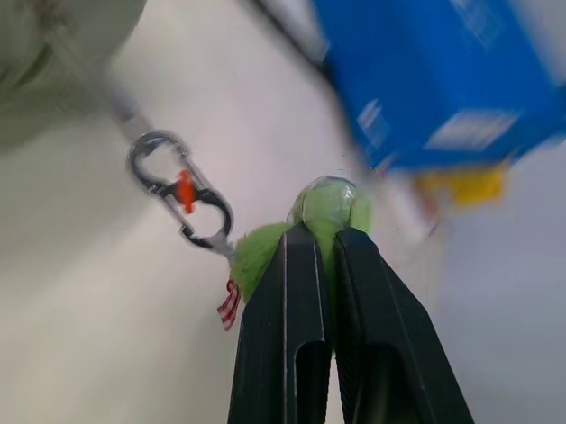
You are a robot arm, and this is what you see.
**Question:** How far does the green plush keychain lie from the point of view of this shot? Give it in centimeters. No need to be exact. Number only.
**Answer:** 10

